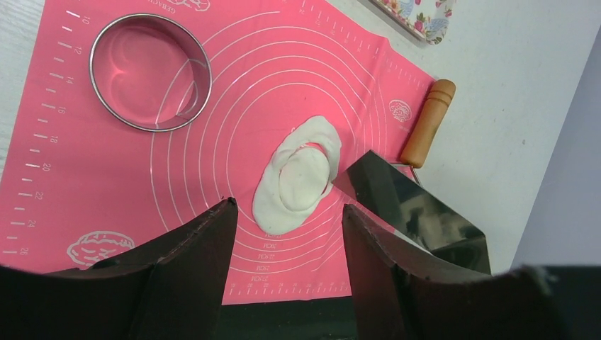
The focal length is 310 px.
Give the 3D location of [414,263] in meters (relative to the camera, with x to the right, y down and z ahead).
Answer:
(0.029, 0.022, 0.076)

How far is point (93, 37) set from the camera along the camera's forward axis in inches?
7.60

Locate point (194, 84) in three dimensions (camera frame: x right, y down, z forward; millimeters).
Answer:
(-80, -68, 234)

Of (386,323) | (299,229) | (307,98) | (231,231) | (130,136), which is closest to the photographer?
(386,323)

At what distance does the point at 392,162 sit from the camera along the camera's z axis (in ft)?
1.28

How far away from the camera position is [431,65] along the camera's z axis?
388 millimetres

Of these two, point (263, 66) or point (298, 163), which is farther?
point (298, 163)

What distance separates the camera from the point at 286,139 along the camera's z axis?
0.29m

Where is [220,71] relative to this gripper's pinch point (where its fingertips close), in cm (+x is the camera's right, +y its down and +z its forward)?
(-5.7, -9.8, 9.3)

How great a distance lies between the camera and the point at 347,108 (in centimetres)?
32.5

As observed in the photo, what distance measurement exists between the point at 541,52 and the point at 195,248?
2.326 ft

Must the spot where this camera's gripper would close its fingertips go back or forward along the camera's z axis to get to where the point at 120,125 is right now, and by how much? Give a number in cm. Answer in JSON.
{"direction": "forward", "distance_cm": 6.4}

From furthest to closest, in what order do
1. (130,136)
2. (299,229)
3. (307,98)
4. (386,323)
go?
(299,229), (307,98), (130,136), (386,323)

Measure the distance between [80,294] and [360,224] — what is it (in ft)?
0.28

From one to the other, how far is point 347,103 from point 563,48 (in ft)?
1.91

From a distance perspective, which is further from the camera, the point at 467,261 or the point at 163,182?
the point at 467,261

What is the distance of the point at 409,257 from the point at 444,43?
1.299 ft

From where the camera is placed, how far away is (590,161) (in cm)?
68.6

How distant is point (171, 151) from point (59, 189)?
7.5cm

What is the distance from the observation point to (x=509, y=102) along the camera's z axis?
53.1 cm

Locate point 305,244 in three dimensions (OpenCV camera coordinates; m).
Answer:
(0.007, 0.077, 0.337)

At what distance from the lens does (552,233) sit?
708 millimetres

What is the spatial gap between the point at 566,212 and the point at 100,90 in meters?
0.91

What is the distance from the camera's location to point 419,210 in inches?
11.68

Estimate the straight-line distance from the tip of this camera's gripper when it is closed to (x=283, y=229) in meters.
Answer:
0.17

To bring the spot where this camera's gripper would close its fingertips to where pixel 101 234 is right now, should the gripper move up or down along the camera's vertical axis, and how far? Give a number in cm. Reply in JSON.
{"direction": "down", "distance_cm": 2.8}

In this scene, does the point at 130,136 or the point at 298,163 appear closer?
the point at 130,136
